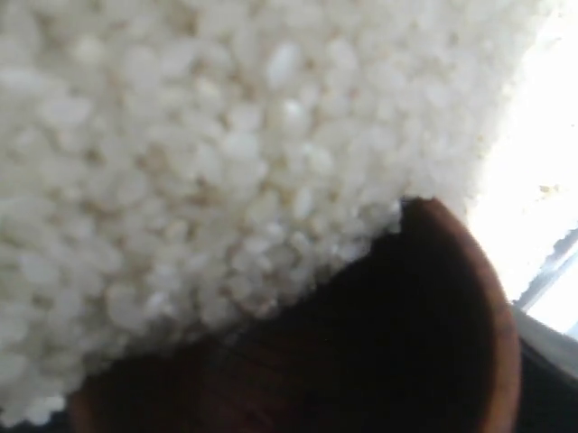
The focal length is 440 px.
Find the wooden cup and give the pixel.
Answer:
(406, 342)

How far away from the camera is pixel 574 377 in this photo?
0.066 meters
